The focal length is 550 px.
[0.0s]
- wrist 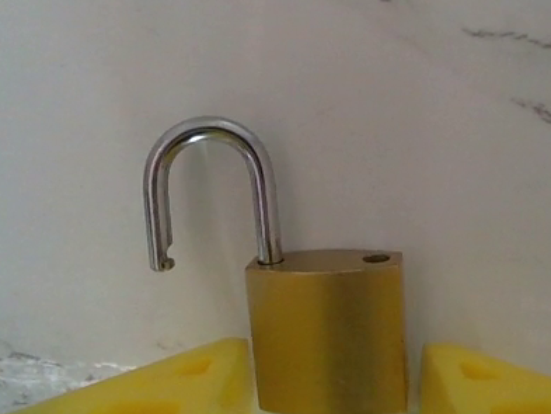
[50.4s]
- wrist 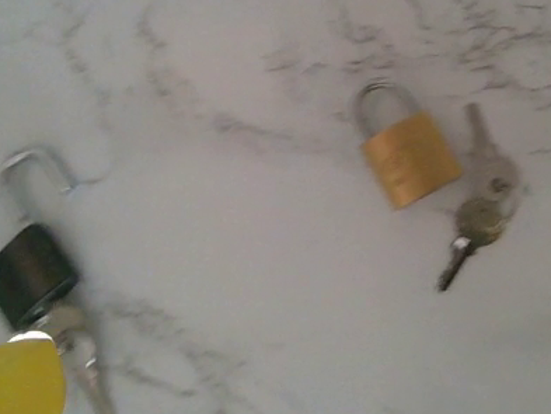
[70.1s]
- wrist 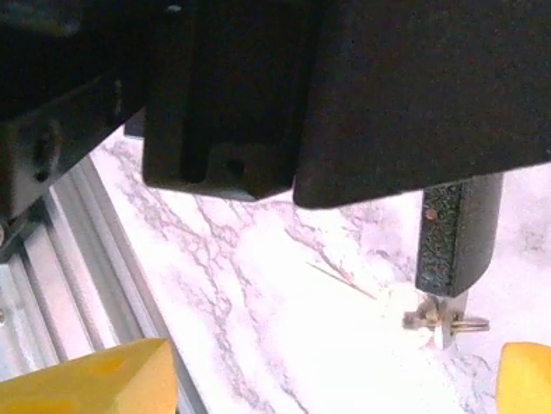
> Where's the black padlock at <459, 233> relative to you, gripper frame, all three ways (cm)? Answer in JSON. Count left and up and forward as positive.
{"left_cm": -2.1, "up_cm": 1.9, "forward_cm": 1.2}
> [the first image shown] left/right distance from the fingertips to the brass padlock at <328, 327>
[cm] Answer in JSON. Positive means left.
{"left_cm": 0.1}
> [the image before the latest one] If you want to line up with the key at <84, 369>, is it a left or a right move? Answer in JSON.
{"estimate": "left"}
